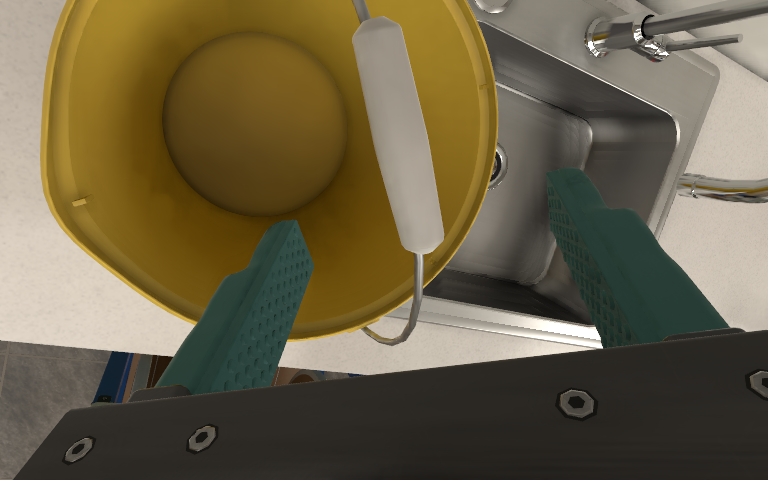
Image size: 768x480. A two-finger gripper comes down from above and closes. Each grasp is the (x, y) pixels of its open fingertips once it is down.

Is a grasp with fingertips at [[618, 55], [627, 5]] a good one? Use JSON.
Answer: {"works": true}

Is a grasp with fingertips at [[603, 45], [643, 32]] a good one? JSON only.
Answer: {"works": true}

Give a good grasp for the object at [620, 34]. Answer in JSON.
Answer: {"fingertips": [[621, 57], [624, 6]]}

